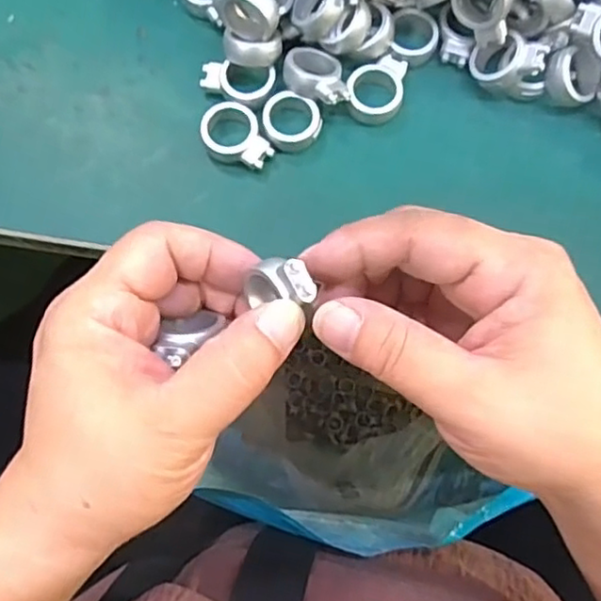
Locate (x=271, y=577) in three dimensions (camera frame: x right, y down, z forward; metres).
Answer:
(-0.013, 0.124, 0.282)

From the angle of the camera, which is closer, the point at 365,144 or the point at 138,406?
the point at 138,406

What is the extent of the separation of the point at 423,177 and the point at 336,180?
4.0 cm

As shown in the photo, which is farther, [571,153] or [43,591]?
[571,153]

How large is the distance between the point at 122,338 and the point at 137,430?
0.094 feet

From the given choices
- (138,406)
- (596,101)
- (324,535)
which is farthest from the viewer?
(324,535)

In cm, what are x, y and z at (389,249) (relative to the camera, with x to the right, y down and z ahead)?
(2.7, -1.6, 19.5)

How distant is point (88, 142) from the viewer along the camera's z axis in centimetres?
29.4

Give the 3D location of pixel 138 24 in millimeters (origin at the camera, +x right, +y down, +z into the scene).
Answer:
(-79, -135, 309)

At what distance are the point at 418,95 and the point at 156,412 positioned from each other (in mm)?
195

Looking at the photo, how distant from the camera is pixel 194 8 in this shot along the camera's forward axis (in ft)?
1.002

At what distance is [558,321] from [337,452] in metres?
0.784

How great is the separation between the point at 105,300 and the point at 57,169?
124 mm

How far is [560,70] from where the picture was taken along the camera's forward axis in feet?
0.912

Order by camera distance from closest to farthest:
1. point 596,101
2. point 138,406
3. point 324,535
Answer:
point 138,406, point 596,101, point 324,535

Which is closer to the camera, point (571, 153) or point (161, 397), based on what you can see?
point (161, 397)

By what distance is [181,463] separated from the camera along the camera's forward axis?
189mm

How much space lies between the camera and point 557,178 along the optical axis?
11.23 inches

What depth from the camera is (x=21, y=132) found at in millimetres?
294

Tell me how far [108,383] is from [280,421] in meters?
0.749

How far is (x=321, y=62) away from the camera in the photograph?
28.6 centimetres

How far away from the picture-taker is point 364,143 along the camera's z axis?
0.957ft

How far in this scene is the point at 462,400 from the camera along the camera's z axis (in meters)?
0.180
